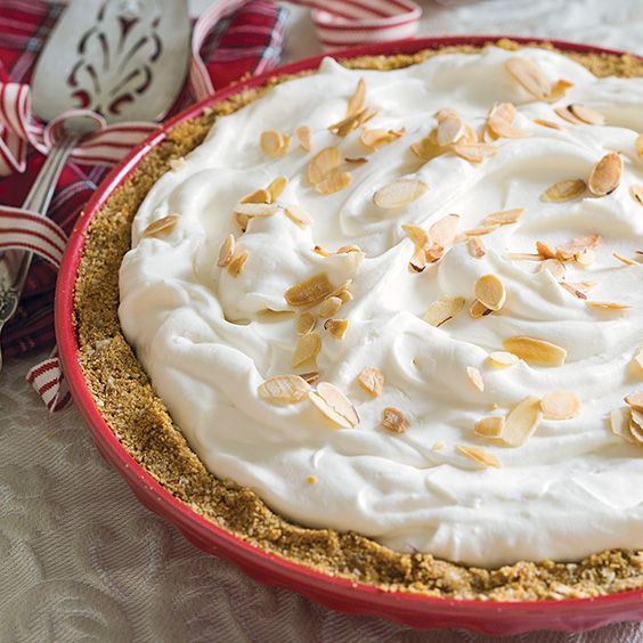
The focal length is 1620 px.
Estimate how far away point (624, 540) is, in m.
0.514
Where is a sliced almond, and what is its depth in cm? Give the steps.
Position in the image: (536, 350)
Edge pixels: (503, 342), (564, 358)
Span in pixels = √((564 − 503)² + (358 − 342)²) = 63 px
Actual span ≈ 2.2 cm
Distance = focal length × actual span / span in pixels = 1620 × 2.2 / 63 = 56.6 cm
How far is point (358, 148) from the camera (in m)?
0.648
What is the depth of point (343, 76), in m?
0.687
